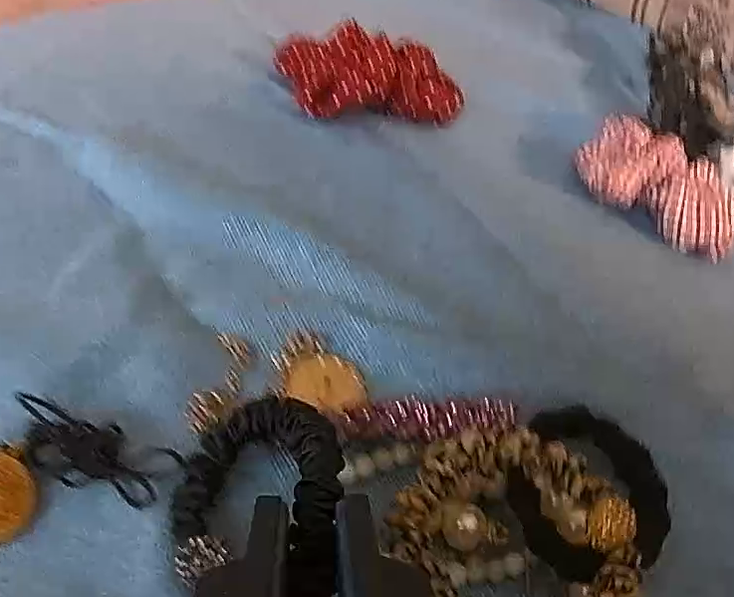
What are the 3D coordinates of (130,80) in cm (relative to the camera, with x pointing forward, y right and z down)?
(31.0, -12.9, -12.5)

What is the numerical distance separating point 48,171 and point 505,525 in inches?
8.87

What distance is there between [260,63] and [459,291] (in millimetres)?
210

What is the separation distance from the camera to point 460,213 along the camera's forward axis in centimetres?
26.2

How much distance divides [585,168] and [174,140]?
0.20m

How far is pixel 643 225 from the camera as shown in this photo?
0.29m

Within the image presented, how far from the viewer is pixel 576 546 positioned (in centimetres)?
13.2

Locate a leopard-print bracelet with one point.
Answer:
[518, 488]

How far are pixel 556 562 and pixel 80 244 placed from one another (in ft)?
0.61

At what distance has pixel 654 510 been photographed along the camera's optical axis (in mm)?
155

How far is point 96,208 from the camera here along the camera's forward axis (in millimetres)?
222

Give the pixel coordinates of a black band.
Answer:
[627,468]

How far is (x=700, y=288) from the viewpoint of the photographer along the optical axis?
25.9cm

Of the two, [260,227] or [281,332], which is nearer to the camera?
[281,332]

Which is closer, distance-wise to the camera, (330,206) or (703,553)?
(703,553)

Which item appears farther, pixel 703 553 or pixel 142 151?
pixel 142 151

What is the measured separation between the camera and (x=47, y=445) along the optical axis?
14.2cm

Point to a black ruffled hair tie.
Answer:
[264,453]

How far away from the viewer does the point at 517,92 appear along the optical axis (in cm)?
38.0

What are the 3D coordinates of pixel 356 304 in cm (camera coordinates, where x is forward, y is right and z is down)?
(20.8, -0.4, 0.2)
